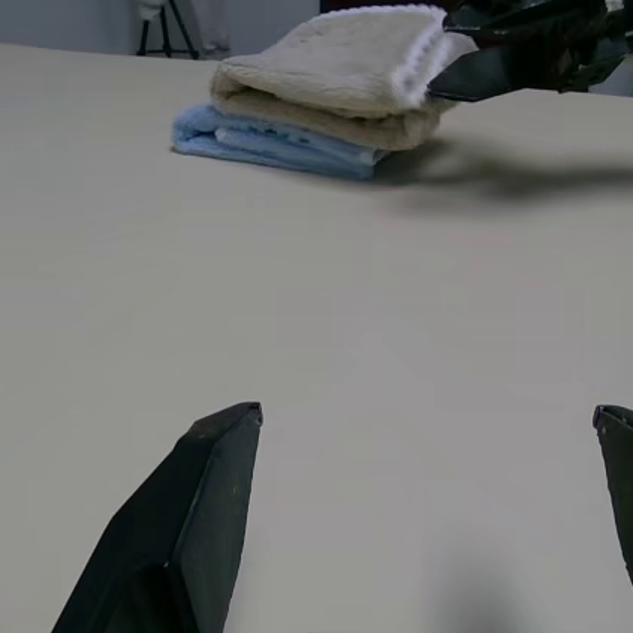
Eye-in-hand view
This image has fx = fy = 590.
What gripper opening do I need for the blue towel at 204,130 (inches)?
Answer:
About 1.2 in
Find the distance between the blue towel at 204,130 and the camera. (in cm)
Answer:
About 47.1 cm
